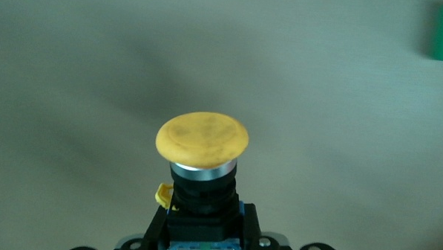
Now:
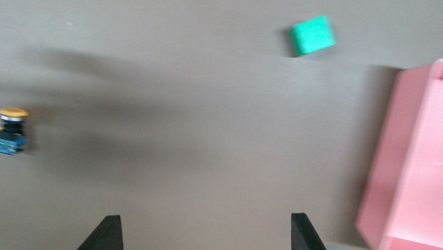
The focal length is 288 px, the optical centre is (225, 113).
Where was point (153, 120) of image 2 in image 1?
[155, 67]
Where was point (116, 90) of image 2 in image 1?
out of view
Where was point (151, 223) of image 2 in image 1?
[104, 206]
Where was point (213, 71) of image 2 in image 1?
[280, 26]
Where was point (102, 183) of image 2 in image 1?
[54, 126]
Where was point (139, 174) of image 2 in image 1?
[108, 136]
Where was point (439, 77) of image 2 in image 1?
out of view
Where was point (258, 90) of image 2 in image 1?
[340, 87]
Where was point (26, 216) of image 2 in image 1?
out of view
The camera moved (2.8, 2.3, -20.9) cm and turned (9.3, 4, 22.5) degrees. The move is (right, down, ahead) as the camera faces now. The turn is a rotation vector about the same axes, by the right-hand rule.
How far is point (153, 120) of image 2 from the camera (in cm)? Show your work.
In image 1: (155, 67)
Lens distortion: small
Without the rotation = (155, 67) rotated by (-9.3, -4, -22.5) degrees = (131, 147)
Shift in y = 147 - 120 = 27 px
Pixels from centre = 147 - 113 = 34 px
Depth = (focal length * move down - pixels from centre * move ahead) / shift = (288 * 2.3 - 34 * (-20.9)) / 27 = (662.4 - (-710.6)) / 27 = 1373 / 27 = 50.9 cm
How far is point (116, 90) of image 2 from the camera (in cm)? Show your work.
In image 1: out of view, so can't triangulate
Depth by eye ~ 50.6 cm
